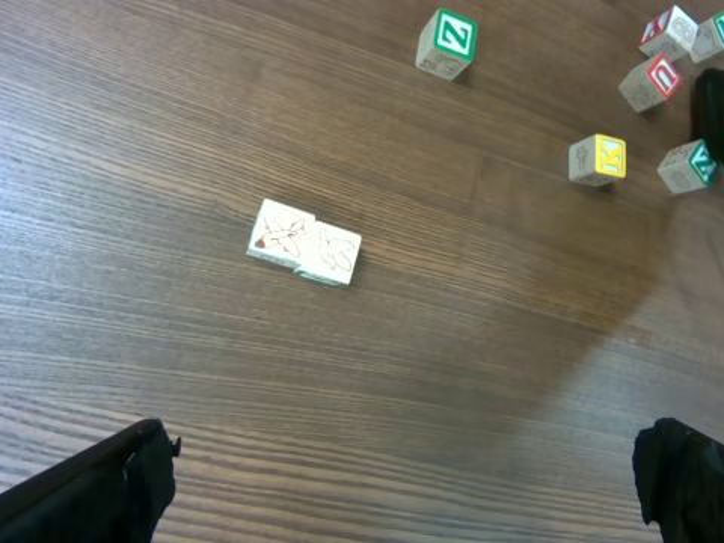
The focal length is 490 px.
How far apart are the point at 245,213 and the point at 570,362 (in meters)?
0.258

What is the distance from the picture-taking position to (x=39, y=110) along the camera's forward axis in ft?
0.915

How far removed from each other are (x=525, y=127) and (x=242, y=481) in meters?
0.312

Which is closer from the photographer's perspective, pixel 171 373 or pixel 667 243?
pixel 171 373

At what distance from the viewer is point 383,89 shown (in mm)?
335

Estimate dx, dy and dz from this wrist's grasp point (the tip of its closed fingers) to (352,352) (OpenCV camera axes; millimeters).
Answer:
(-14, 17, 220)

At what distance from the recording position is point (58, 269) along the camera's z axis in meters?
0.275

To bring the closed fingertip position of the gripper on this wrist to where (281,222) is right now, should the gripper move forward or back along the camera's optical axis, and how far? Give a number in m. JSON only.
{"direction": "forward", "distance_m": 0.184}

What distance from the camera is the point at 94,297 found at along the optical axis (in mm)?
279

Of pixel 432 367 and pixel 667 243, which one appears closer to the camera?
pixel 432 367

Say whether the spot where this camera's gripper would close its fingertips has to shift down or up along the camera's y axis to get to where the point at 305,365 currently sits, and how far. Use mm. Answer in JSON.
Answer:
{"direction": "down", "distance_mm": 24}

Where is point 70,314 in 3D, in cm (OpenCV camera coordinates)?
(-15.4, 2.3, 27.5)

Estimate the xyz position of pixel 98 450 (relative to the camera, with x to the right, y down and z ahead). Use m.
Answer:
(-0.042, 0.028, 0.082)

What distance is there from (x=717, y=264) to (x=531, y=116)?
22.6 centimetres

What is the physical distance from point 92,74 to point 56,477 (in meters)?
0.276

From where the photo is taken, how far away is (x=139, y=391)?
0.281 metres

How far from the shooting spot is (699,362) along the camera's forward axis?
0.397 metres

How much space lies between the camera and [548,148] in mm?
369

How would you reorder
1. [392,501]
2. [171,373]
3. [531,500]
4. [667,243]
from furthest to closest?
[667,243]
[531,500]
[392,501]
[171,373]

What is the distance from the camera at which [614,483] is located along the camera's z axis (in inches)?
14.31

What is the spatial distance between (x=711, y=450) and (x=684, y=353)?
1.285 feet

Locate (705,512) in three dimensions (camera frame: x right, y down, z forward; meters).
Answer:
(0.056, 0.039, 0.074)

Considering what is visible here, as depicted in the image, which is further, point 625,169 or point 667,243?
point 667,243

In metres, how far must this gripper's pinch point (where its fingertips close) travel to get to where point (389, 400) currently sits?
0.230

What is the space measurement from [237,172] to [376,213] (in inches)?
3.53

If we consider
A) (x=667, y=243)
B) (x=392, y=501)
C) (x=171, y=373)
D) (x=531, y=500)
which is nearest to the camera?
(x=171, y=373)

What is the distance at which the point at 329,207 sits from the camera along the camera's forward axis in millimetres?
318
